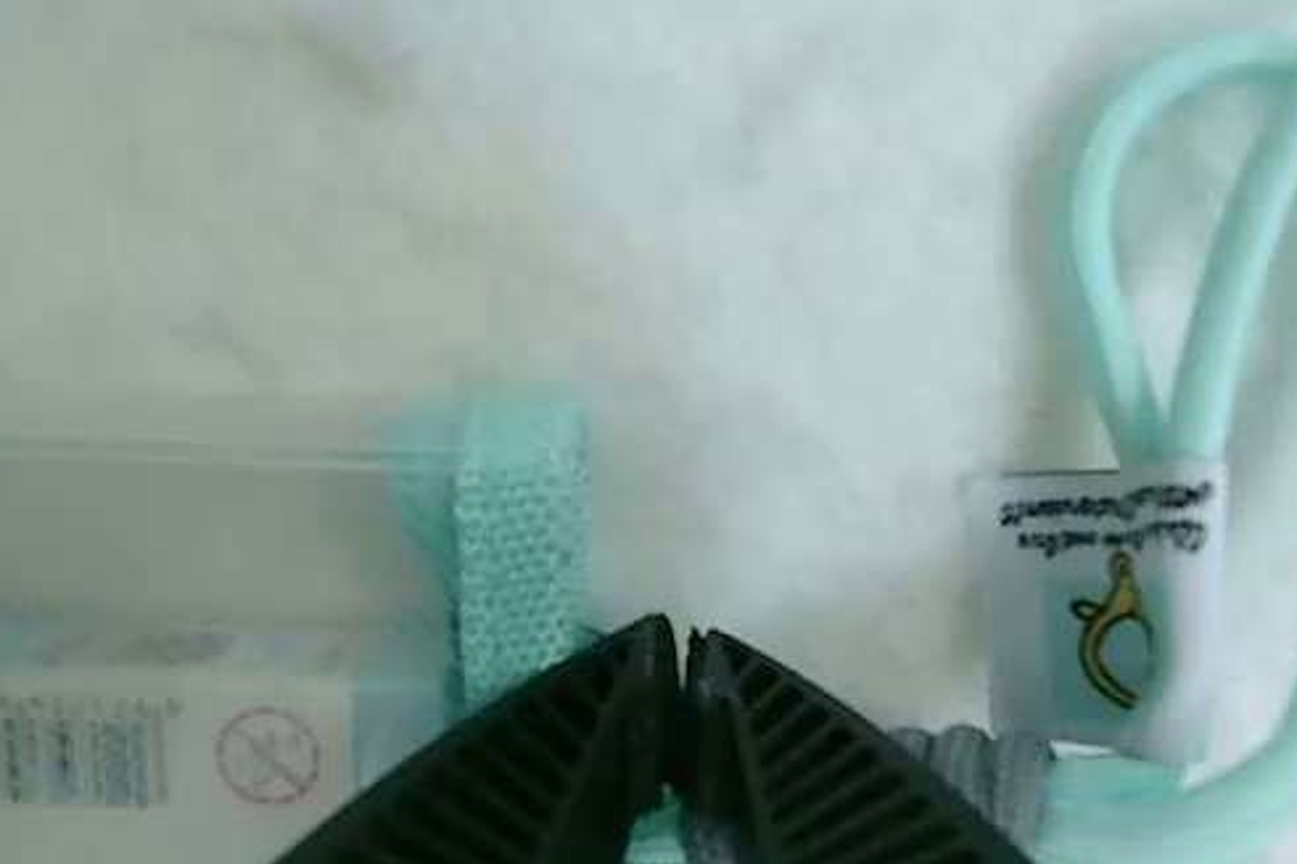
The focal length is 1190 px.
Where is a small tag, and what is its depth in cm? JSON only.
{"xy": [1100, 564], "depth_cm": 14.2}
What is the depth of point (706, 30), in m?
0.134
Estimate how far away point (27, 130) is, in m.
0.138
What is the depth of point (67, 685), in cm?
13.7
